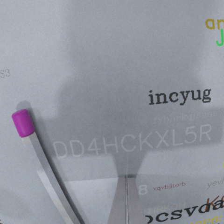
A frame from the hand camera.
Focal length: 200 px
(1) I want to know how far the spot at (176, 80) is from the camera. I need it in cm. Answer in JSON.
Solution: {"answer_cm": 10.0}
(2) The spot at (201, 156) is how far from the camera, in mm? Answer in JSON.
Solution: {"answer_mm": 114}
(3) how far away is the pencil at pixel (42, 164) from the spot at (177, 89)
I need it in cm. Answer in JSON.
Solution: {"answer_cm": 8.5}
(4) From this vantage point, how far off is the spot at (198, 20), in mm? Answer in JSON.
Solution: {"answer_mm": 90}
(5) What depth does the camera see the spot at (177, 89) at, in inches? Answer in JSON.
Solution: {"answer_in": 4.0}
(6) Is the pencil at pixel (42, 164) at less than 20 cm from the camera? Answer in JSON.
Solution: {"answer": true}
